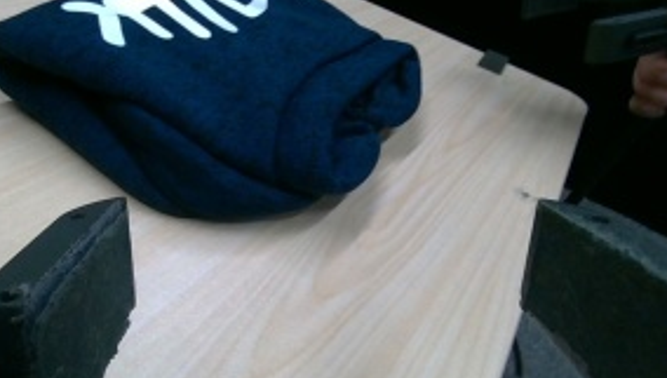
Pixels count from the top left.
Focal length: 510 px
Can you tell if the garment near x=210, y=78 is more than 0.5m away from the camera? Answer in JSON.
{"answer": false}
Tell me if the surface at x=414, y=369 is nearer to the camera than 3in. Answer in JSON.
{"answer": false}
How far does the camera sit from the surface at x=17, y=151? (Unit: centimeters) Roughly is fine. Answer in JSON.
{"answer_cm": 20}
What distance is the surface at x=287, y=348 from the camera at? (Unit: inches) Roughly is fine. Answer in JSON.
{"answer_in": 7}
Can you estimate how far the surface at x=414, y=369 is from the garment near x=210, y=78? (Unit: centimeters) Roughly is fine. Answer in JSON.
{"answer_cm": 14}
